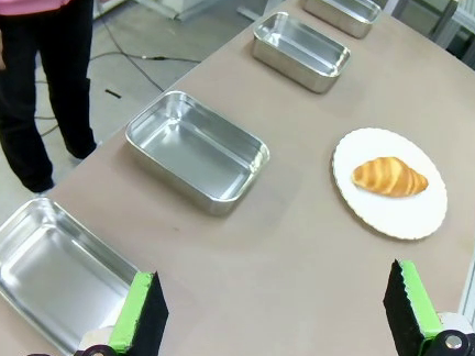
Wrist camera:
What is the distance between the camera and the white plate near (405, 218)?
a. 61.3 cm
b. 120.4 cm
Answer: a. 61.3 cm
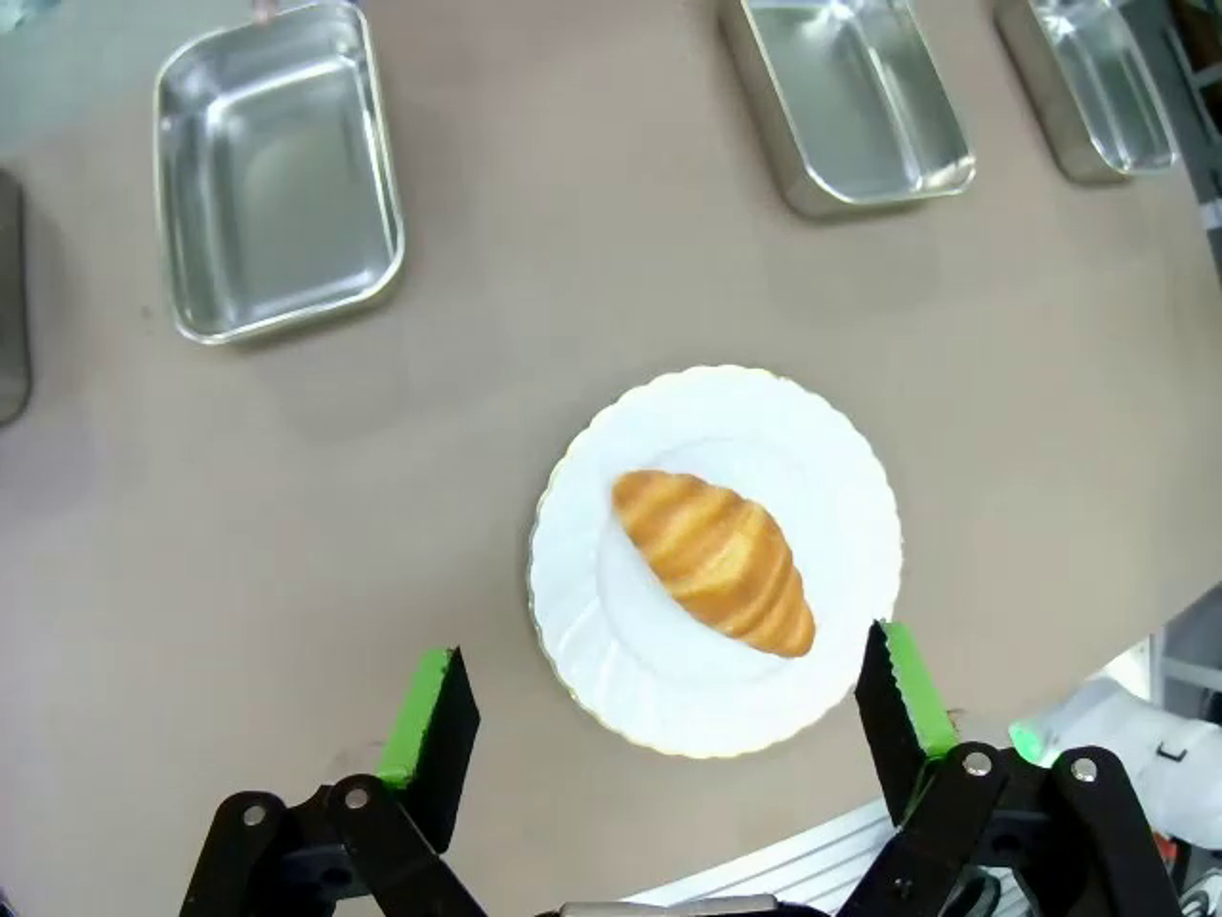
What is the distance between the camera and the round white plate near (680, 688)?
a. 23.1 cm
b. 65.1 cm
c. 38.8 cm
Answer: c. 38.8 cm
